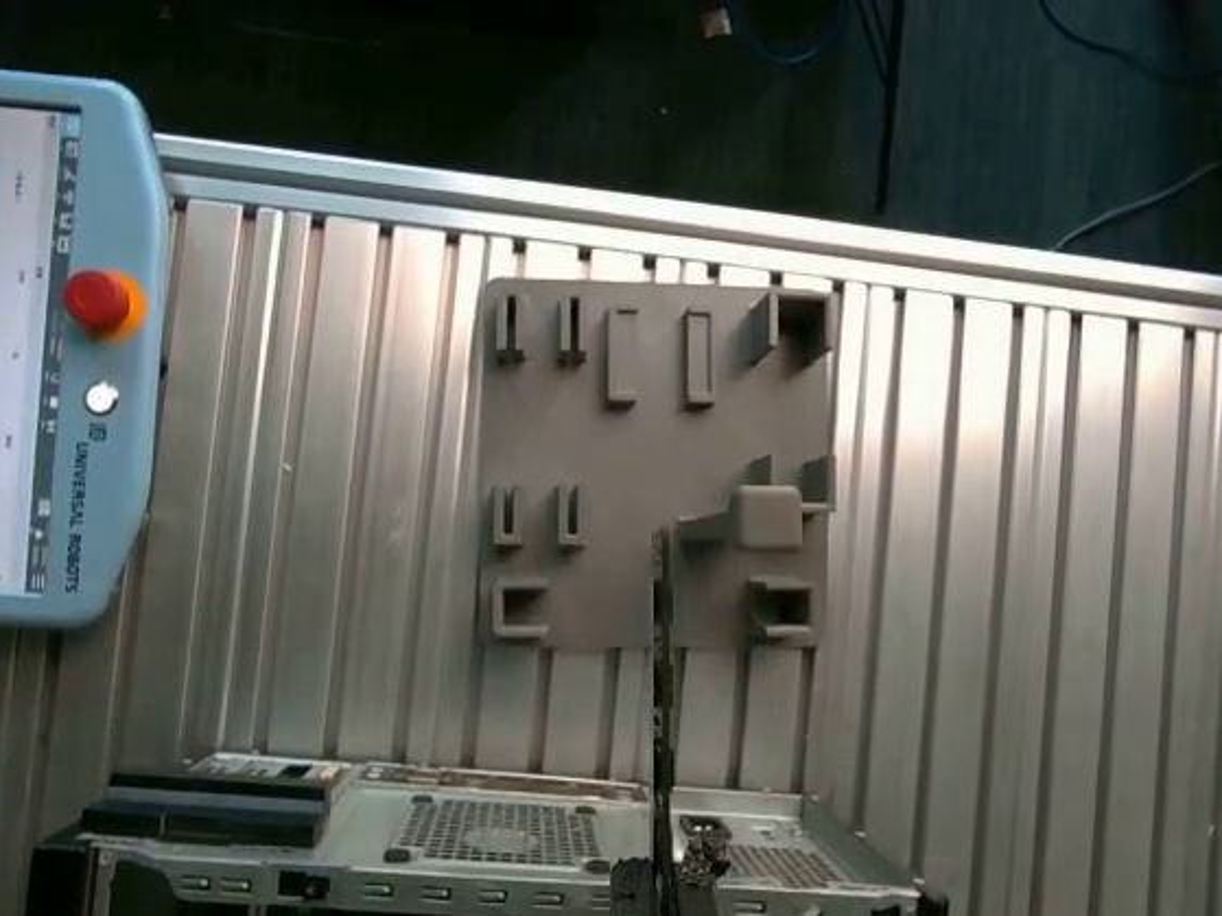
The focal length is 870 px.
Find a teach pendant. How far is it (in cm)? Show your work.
Location: (42, 348)
Endpoints: (40, 75), (40, 624)
Span in pixels = 624 − 75 = 549 px
Real span ≈ 29.1 cm
Distance = focal length × real span ÷ span in pixels = 870 × 29.1 ÷ 549 = 46.1 cm
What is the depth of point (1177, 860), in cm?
54.5
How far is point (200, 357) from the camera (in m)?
0.499
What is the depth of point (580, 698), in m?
0.512
